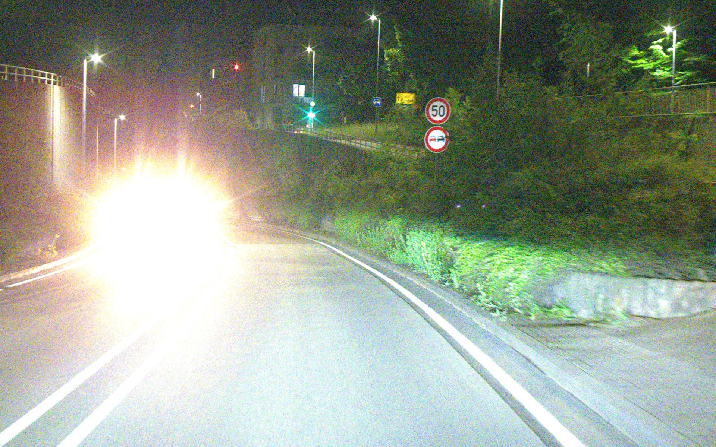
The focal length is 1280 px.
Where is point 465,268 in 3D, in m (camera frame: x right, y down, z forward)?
(2.02, 0.90, 23.44)

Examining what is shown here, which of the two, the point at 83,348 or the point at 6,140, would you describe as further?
the point at 6,140

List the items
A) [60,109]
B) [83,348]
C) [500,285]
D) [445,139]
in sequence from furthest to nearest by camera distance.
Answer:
1. [60,109]
2. [445,139]
3. [500,285]
4. [83,348]

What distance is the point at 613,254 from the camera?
564 inches

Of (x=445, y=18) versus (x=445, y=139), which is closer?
(x=445, y=139)

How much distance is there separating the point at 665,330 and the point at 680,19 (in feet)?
137

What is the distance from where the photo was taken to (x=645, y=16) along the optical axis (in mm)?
52652

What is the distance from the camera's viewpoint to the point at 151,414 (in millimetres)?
8976

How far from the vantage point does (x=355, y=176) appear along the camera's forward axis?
4938 centimetres

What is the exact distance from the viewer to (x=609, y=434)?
326 inches

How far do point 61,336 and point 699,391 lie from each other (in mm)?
7478

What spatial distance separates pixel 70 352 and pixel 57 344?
0.71 m

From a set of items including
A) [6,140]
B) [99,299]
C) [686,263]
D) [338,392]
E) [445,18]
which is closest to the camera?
[338,392]

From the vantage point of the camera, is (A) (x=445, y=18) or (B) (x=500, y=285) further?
(A) (x=445, y=18)

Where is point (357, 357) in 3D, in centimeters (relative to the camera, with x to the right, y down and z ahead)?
(1, 132, 1222)

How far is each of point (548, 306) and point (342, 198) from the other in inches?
1490

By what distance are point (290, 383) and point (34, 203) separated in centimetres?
2091

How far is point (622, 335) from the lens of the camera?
491 inches

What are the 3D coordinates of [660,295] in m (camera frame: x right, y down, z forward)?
(3.22, 0.80, 13.49)

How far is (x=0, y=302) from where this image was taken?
728 inches

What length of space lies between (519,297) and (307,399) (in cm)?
733

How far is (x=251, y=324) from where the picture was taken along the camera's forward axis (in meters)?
15.3

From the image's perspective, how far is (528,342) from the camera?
12.3 meters
